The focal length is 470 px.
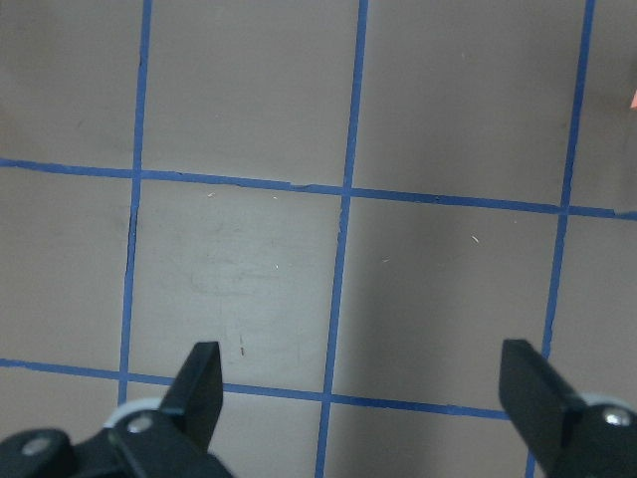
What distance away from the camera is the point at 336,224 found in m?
0.522

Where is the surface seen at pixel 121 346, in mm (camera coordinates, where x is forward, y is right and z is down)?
(541, -238, 126)

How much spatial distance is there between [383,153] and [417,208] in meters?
0.071

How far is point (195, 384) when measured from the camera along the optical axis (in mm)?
117

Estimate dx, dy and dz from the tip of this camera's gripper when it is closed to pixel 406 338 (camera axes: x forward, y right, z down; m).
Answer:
(0.367, 0.079, 0.075)

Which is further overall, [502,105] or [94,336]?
[94,336]

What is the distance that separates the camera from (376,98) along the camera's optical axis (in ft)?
1.679

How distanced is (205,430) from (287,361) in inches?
16.48

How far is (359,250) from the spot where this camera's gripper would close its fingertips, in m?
0.365

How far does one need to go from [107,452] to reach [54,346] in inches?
20.99

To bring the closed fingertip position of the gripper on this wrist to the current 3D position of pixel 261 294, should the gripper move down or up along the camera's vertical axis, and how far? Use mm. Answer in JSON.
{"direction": "down", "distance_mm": 26}

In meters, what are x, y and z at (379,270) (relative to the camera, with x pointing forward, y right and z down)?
(0.523, 0.060, 0.037)

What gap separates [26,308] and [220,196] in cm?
26.5

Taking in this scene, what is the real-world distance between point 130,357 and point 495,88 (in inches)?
20.12

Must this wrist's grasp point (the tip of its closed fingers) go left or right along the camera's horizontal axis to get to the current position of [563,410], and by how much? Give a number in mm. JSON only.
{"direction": "right", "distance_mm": 43}

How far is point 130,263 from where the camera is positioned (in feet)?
1.753

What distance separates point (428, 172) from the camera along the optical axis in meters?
0.514

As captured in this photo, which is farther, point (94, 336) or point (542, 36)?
point (94, 336)

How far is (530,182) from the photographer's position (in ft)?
1.674

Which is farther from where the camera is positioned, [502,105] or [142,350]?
[142,350]

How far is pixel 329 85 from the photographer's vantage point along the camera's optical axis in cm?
51.3

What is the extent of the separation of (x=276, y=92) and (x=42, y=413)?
46.6 cm

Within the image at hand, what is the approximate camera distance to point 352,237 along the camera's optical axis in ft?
1.713

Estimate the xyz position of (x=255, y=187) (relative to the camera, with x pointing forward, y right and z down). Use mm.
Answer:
(523, -80, -56)

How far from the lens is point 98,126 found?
52.6 cm
